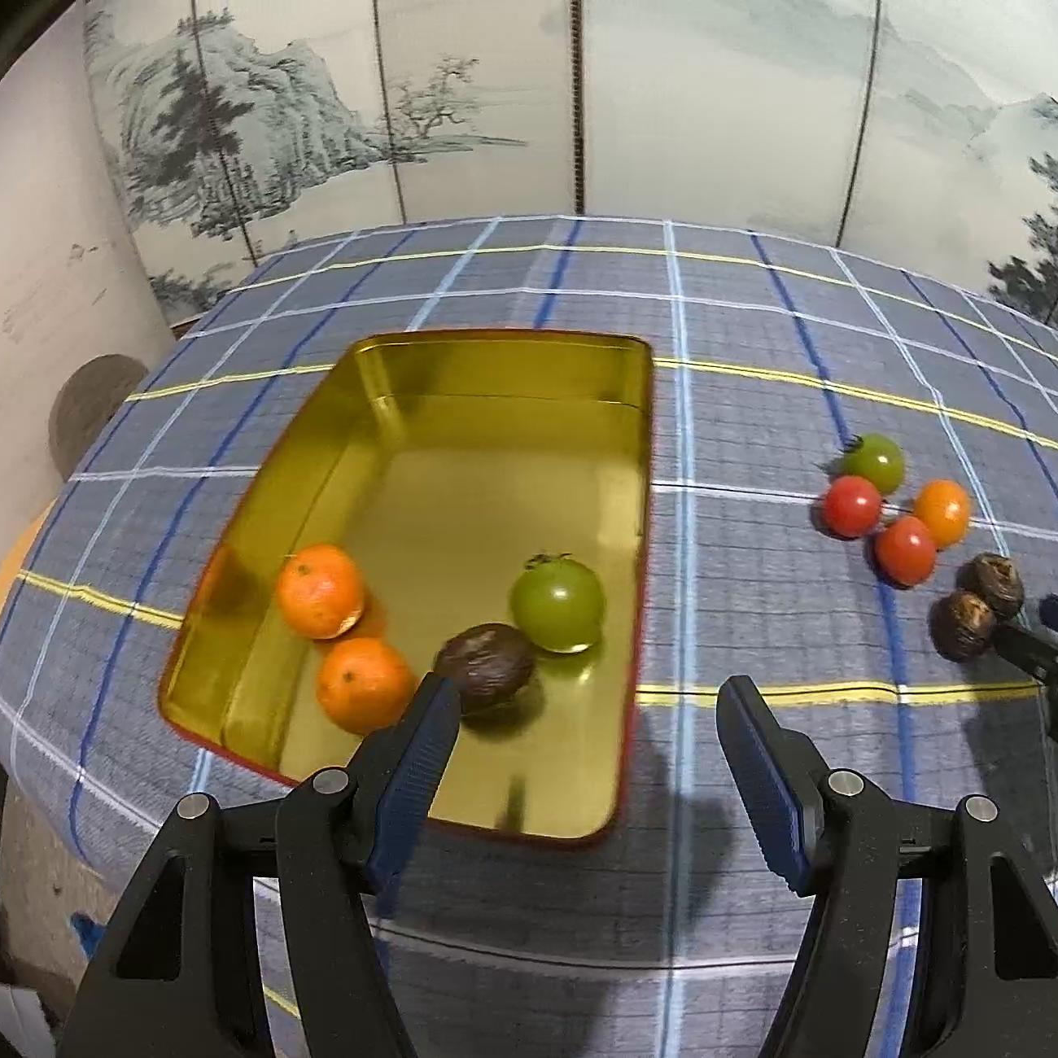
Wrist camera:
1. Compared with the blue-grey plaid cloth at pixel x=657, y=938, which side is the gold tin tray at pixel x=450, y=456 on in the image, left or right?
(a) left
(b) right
a
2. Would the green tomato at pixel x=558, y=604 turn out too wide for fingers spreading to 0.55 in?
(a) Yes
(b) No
a
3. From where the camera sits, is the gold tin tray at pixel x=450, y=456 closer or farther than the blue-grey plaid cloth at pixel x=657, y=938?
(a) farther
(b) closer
a
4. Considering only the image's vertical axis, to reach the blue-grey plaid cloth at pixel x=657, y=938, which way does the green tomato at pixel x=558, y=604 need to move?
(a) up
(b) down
b
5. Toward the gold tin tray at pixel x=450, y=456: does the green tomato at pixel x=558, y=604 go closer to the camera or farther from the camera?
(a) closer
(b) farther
b
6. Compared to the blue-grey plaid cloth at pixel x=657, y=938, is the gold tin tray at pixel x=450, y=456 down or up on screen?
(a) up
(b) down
a
